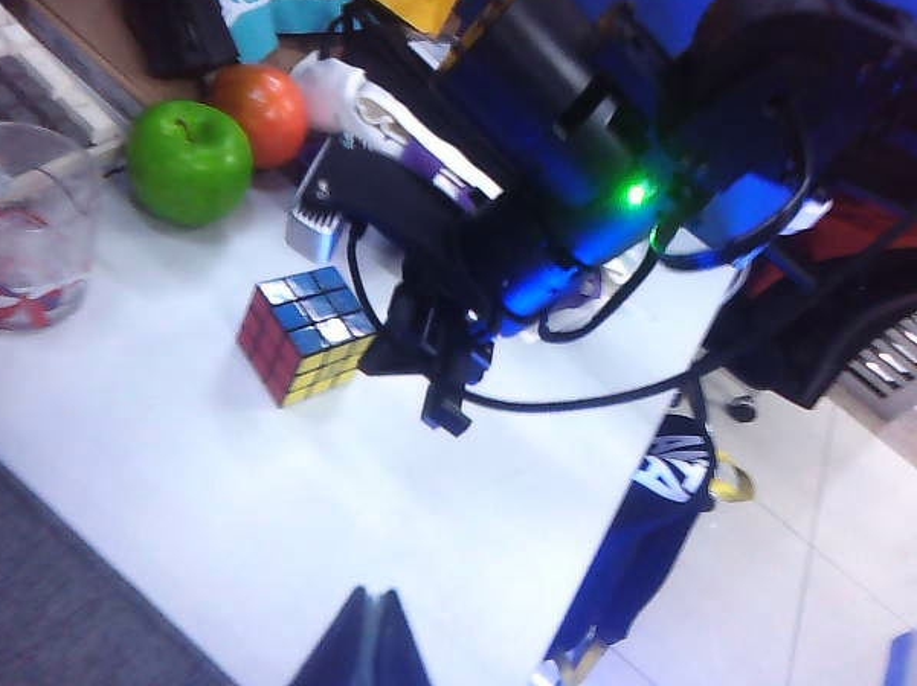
[request] How much left-right adjustment before the fingers are lined up with the cube in mm?
[reply] It's 71 mm to the left.
[request] How far left or right of the fingertips is the apple in mm?
[reply] It comes to 154 mm to the left.
[request] I want to know how far the apple is from the camera. [mm]
[reply] Roughly 438 mm.
[request] Work out how far the cube is from the camera's viewpoint. [mm]
[reply] Roughly 400 mm from the viewpoint.
